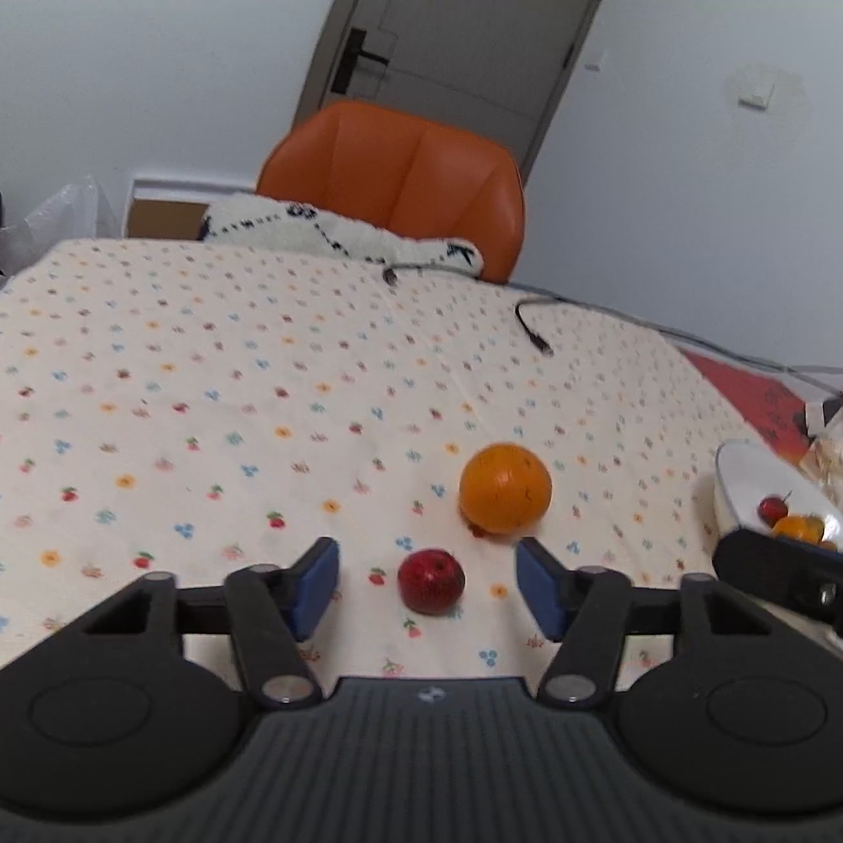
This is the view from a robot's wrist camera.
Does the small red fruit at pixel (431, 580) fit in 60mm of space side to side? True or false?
True.
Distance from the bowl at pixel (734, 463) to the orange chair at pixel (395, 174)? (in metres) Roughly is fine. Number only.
0.76
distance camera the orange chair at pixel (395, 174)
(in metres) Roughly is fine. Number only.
0.80
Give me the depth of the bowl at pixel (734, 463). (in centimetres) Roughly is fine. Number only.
31
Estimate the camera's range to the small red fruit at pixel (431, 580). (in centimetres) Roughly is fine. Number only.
17
